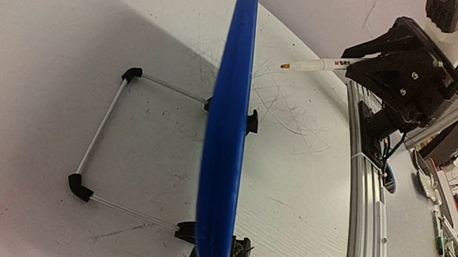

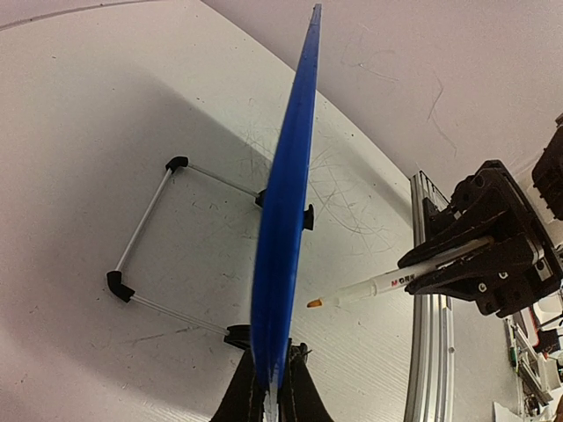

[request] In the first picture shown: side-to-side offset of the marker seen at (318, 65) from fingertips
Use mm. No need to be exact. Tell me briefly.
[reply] Estimate: 79 mm to the right.
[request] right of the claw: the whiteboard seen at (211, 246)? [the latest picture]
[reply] no
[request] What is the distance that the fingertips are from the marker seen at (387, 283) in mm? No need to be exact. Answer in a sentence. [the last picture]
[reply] That's about 76 mm.
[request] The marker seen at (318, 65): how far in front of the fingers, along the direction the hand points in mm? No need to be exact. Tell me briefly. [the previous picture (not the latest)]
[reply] Around 144 mm to go.
